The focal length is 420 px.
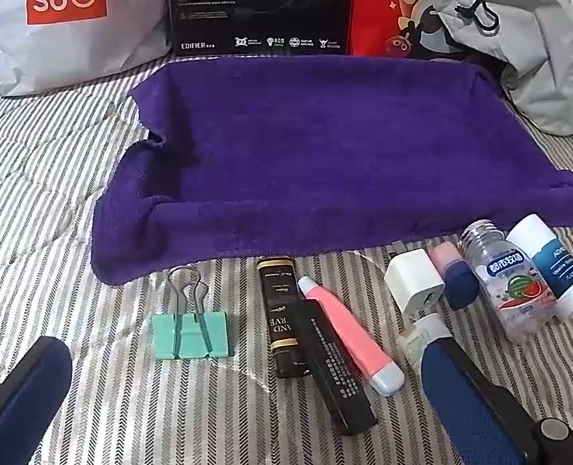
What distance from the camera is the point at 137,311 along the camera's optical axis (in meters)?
0.240

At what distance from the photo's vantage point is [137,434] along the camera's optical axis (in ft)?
0.618

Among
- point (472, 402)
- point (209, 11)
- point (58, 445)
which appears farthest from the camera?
point (209, 11)

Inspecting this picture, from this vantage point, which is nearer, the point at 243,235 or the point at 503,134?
the point at 243,235

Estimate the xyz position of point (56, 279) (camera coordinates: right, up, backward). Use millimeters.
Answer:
(-153, -33, -249)

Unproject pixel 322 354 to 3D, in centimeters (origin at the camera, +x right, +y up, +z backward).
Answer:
(1.9, -6.3, -20.9)

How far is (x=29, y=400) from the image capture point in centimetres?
7.6

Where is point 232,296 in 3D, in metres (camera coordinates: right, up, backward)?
(-0.033, -0.039, -0.251)

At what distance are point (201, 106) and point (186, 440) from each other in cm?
29.2

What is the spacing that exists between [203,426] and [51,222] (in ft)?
0.642

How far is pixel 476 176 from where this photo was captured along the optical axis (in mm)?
331

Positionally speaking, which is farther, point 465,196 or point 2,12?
point 2,12

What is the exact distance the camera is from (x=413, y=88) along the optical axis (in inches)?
16.04

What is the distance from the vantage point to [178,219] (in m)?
0.246

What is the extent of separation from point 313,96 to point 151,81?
0.157 m

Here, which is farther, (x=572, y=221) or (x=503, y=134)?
(x=503, y=134)

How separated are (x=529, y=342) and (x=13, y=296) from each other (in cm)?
34.5

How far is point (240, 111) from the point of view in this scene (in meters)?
0.373

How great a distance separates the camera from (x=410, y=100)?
40.5 cm

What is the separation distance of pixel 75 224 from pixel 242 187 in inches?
5.12

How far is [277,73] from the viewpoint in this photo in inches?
15.30

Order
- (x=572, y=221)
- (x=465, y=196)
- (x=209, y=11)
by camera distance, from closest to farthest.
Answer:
(x=465, y=196), (x=572, y=221), (x=209, y=11)

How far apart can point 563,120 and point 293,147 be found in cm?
30.9
